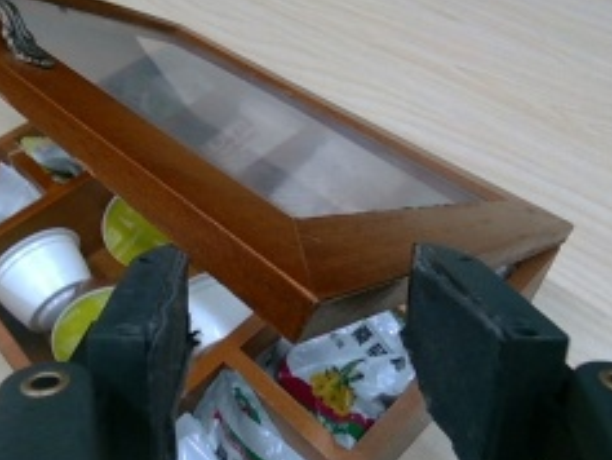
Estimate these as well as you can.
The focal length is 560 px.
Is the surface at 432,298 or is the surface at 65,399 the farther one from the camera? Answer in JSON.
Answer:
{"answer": "surface at 432,298"}
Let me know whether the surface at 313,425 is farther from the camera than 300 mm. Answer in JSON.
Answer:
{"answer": false}
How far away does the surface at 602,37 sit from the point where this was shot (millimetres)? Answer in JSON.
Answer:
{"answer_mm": 444}
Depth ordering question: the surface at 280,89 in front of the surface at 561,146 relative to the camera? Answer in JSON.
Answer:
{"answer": true}
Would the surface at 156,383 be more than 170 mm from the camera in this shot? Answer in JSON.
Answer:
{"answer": false}
